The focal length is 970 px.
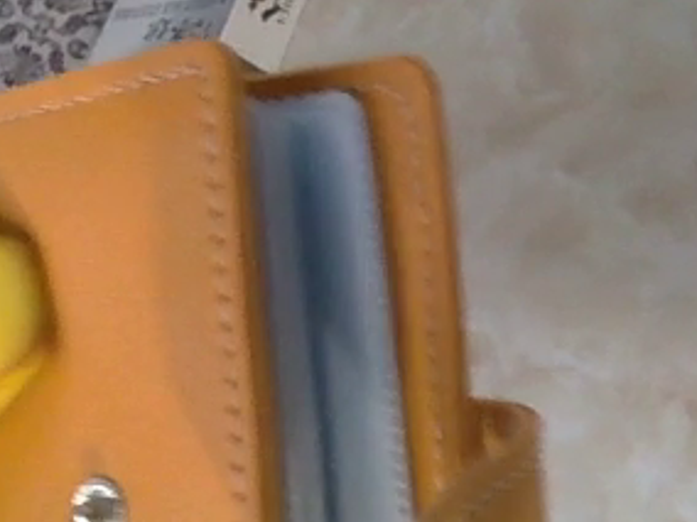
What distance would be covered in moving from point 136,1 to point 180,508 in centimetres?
57.3

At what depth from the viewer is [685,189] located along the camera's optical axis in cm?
31.6

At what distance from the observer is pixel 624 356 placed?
1.022ft

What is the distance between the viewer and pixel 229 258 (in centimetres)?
10.2

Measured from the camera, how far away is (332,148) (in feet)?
0.342

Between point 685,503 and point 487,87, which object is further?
point 487,87

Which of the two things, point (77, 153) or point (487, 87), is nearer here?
point (77, 153)

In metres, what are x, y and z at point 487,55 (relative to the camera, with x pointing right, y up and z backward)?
(0.061, 0.090, -0.418)

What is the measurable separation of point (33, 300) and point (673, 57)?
279mm

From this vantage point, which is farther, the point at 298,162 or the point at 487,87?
the point at 487,87

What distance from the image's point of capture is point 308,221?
0.106 meters

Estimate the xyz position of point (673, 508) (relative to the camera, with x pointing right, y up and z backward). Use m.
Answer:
(0.096, -0.073, -0.280)

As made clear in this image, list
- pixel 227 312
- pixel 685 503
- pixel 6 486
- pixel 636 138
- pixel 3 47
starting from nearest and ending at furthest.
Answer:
pixel 227 312, pixel 6 486, pixel 685 503, pixel 636 138, pixel 3 47

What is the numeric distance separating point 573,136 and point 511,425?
269mm

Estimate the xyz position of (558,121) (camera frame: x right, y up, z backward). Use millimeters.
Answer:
(82, 55, -371)

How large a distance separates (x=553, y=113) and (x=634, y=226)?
0.069m

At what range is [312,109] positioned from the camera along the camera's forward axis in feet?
0.345

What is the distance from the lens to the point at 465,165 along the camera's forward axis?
40.3 centimetres

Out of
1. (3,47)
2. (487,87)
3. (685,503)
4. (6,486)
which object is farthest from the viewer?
(3,47)

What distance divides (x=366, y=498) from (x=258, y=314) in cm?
2.4

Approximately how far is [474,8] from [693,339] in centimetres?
20.5

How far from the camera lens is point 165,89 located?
0.105 meters

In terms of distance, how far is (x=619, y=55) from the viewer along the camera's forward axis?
36.0cm
